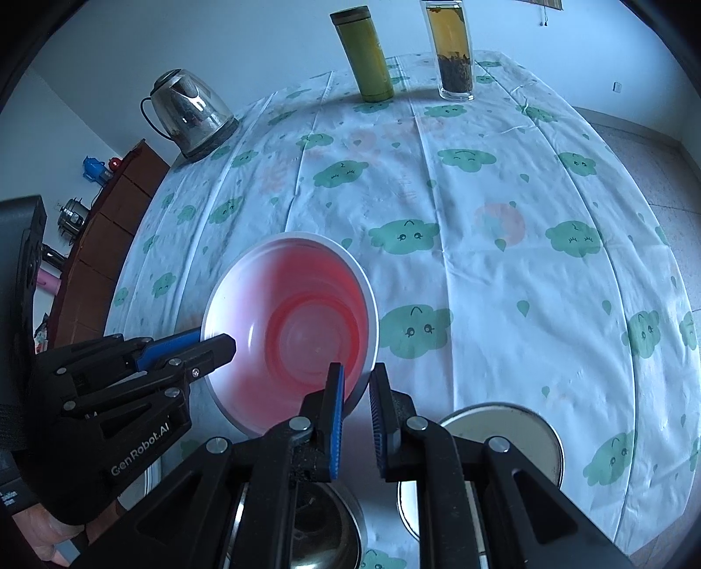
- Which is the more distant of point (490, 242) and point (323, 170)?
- Farther: point (323, 170)
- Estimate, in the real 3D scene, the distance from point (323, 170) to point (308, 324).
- 235mm or so.
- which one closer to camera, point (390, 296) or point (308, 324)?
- Point (308, 324).
